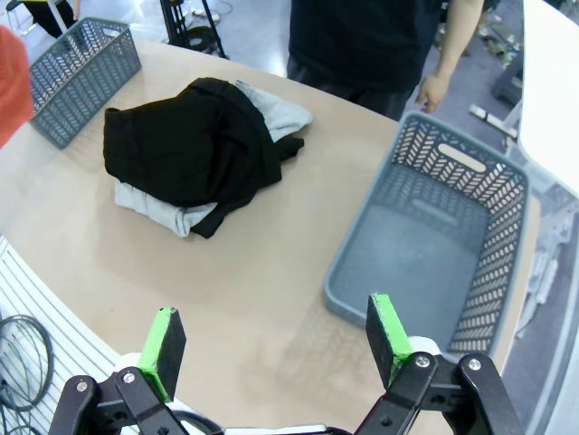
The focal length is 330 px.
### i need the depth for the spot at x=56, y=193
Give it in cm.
54.8 cm

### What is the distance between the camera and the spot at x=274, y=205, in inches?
20.7 in

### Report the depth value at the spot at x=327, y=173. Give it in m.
0.546 m

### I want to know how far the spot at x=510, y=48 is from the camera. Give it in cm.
200.6 cm

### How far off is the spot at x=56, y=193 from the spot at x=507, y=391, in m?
1.776 m

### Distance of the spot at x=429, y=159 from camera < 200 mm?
Nope

